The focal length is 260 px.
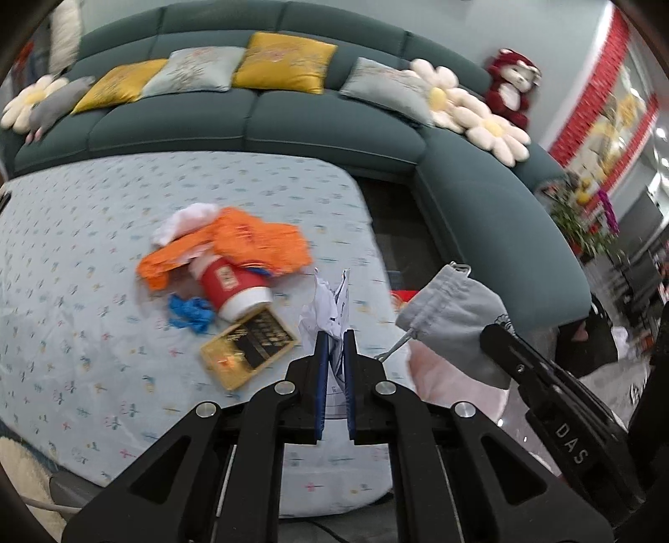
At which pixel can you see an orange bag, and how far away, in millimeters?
(234,247), 246 millimeters

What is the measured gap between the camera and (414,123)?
98.8 centimetres

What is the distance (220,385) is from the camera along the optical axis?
22.2 centimetres

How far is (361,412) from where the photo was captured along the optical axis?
0.227ft

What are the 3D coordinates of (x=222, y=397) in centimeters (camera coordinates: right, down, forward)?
(-11.2, 12.4, 21.6)

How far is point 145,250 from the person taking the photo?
28.4cm

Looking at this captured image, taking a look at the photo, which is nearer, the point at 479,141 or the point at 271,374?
the point at 271,374

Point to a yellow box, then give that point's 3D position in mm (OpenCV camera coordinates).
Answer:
[249, 347], at (-88, 77, 244)

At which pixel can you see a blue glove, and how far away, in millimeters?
(190, 313), 243 millimeters

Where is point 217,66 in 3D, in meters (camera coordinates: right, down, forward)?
(-0.496, -0.861, 0.736)

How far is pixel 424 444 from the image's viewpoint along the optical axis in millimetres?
53

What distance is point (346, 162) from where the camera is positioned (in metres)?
0.930

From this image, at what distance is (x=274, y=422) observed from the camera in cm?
6.2

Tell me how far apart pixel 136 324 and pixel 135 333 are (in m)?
0.011

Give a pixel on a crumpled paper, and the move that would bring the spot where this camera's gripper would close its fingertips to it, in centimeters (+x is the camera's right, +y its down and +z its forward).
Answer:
[330, 305], offset (-0.2, -1.6, 0.7)

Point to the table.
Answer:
(84,251)

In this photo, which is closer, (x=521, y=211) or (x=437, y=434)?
(x=437, y=434)

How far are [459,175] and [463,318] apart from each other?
824 mm

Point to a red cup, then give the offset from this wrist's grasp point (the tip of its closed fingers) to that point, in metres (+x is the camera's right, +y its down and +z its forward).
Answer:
[228,288], offset (-0.111, -0.017, 0.122)

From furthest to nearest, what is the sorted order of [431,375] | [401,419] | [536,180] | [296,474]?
[536,180]
[431,375]
[296,474]
[401,419]

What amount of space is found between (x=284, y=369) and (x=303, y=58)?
120.1 cm

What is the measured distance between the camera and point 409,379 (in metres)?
0.279

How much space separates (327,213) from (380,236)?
70.6cm
